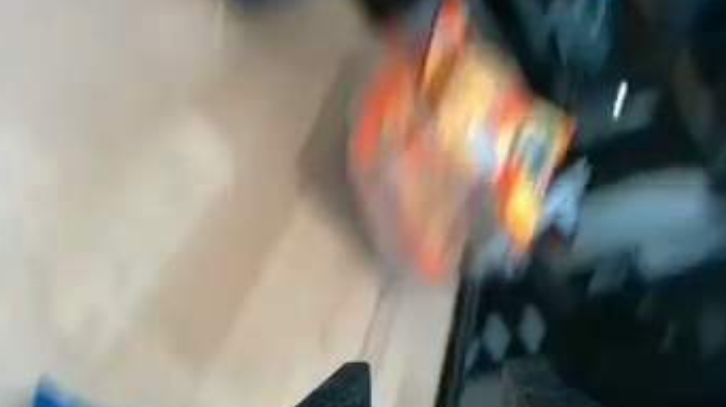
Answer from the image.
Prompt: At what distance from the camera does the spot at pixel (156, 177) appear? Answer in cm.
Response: Approximately 35.7 centimetres.

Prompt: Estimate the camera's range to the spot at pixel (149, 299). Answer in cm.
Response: Maybe 32.3 centimetres.

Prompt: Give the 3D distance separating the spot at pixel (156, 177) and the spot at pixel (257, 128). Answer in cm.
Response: The distance is about 10.7 centimetres.

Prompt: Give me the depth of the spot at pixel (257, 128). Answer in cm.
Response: The spot at pixel (257, 128) sits about 45.1 centimetres away.

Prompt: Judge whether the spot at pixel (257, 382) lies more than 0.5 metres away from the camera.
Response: No

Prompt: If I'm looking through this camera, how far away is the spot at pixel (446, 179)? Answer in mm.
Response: I'd say 451 millimetres.

